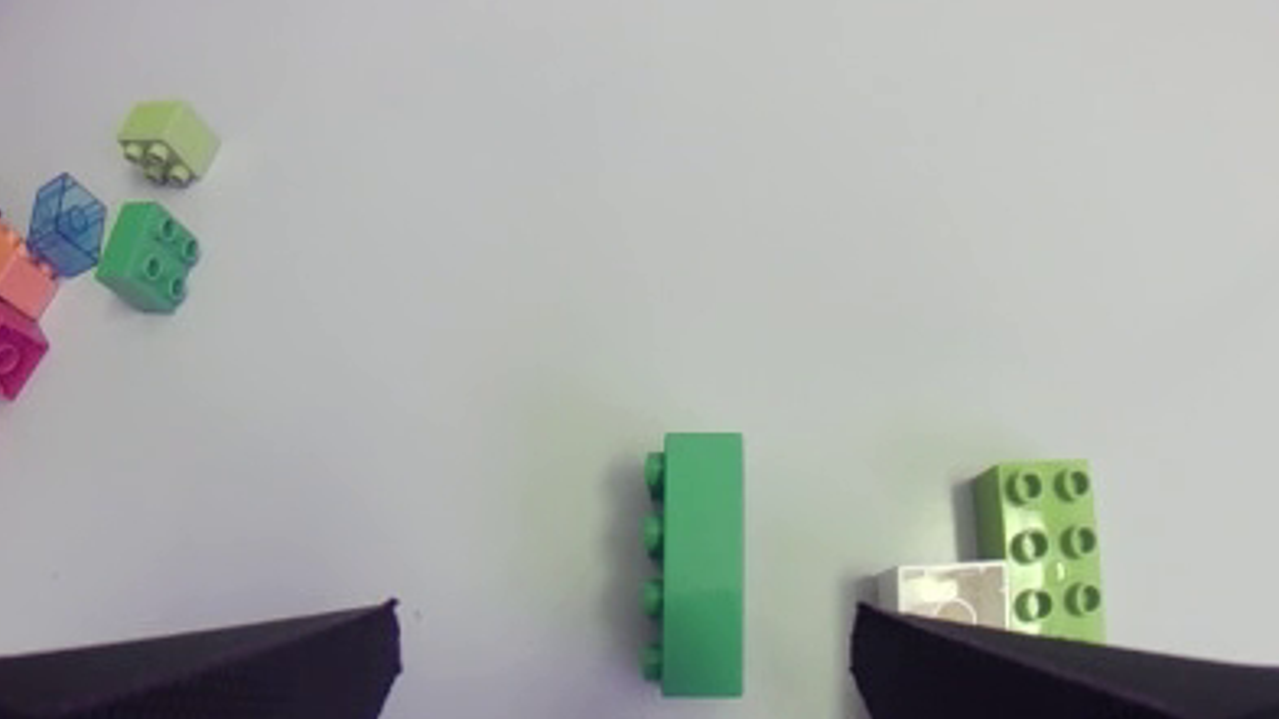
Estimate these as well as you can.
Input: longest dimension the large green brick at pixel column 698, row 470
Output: approx. 6.1 centimeters
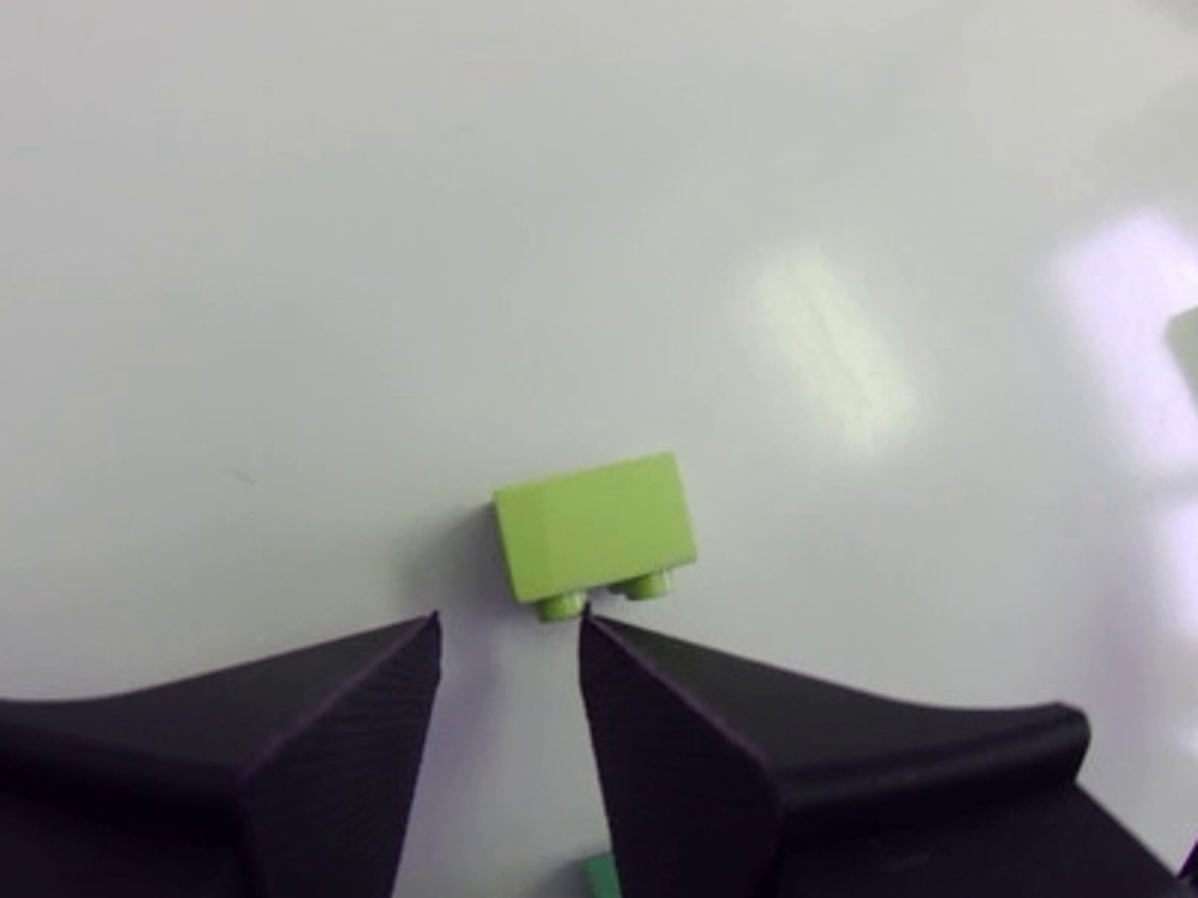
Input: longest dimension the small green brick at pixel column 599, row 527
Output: approx. 3.1 centimeters
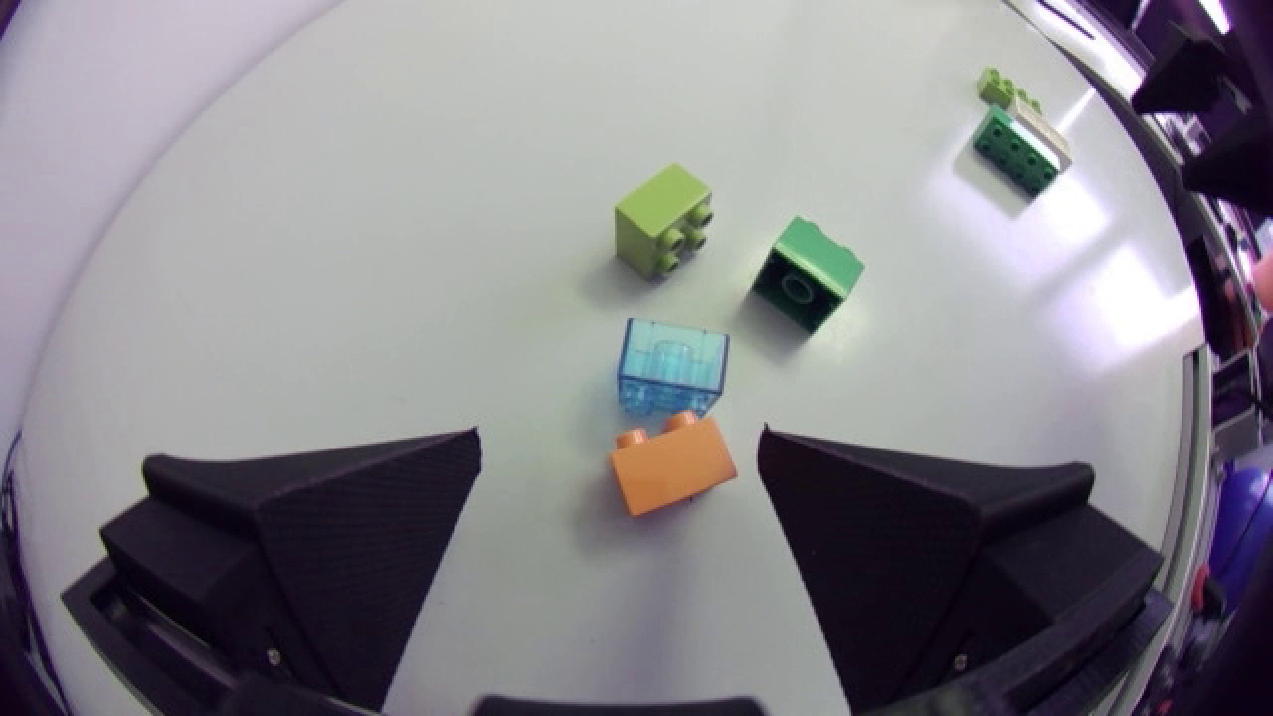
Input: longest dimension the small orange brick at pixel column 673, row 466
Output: approx. 3.1 centimeters
